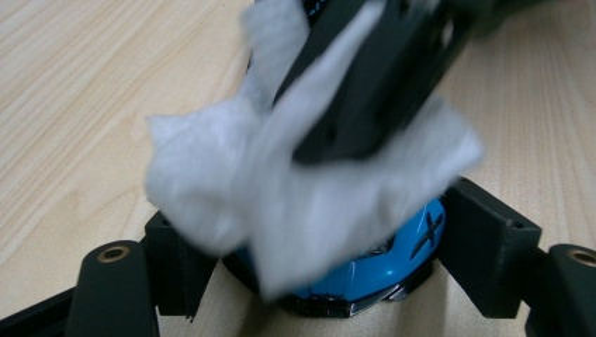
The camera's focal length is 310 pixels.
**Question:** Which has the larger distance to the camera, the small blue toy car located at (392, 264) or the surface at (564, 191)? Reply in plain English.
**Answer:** Of the small blue toy car located at (392, 264) and the surface at (564, 191), the one farther from the camera is the surface at (564, 191).

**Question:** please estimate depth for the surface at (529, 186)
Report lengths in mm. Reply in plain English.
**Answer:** Along the camera's viewing axis, the surface at (529, 186) is 112 mm out.

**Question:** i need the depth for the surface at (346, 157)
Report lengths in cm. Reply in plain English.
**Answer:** The surface at (346, 157) has a depth from the camera of 6.8 cm.

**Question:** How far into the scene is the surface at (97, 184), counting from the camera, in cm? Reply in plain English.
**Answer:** From the viewpoint of this photo, the surface at (97, 184) is 11.8 cm away.

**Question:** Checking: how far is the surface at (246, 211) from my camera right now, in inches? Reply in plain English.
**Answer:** The surface at (246, 211) appears at a camera distance of 2.6 in.

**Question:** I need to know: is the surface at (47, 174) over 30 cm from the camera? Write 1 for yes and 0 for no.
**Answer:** 0

